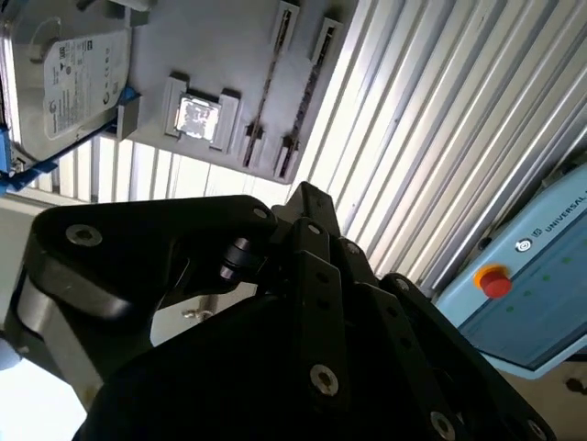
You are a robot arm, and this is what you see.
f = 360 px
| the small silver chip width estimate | 37mm |
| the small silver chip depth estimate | 326mm |
